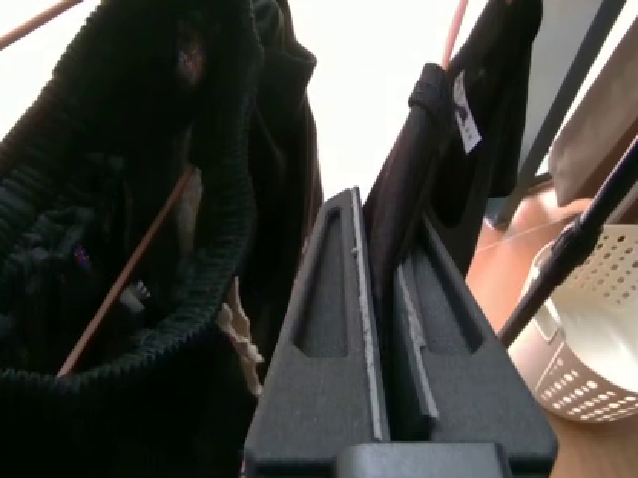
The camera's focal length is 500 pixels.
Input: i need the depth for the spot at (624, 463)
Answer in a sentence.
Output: The estimated depth of the spot at (624, 463) from the camera is 41.7 in.
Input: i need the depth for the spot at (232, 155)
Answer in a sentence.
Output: The estimated depth of the spot at (232, 155) from the camera is 9.5 in.
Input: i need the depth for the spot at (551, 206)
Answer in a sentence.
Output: The estimated depth of the spot at (551, 206) from the camera is 60.1 in.
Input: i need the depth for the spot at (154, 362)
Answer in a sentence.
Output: The estimated depth of the spot at (154, 362) from the camera is 7.6 in.
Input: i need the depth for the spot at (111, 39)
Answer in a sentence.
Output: The estimated depth of the spot at (111, 39) from the camera is 8.3 in.
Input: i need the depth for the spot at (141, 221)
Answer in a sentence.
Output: The estimated depth of the spot at (141, 221) from the camera is 10.1 in.
